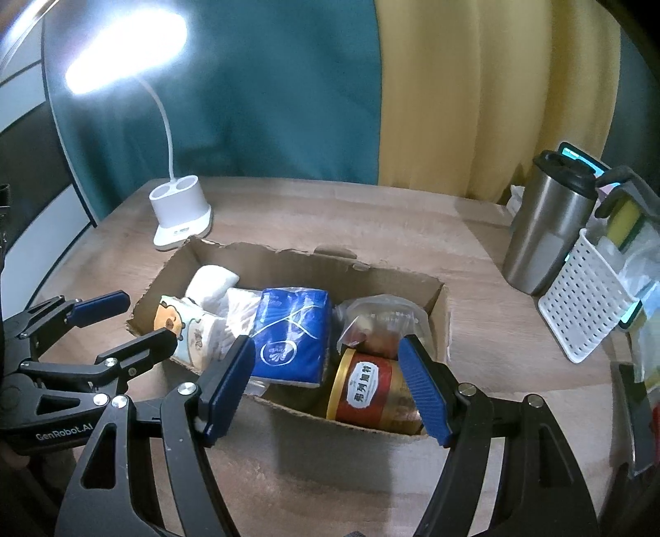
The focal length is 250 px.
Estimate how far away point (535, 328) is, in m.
0.215
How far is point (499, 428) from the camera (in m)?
0.057
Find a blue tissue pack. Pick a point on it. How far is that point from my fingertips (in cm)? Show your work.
Where the fingertips would meet: pixel (328, 340), depth ≈ 12.9 cm
Blue tissue pack: pixel (289, 334), depth ≈ 17.7 cm
Forward = object depth − fingertip depth = 17.7 − 12.9 = 4.8 cm
Right of the fingertips ≈ -2.7 cm
Down from the fingertips ≈ 0.9 cm
Total distance = √(forward² + right² + down²) = √(4.8² + (-2.7)² + 0.9²) = 5.6 cm
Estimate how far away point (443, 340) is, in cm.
15.5
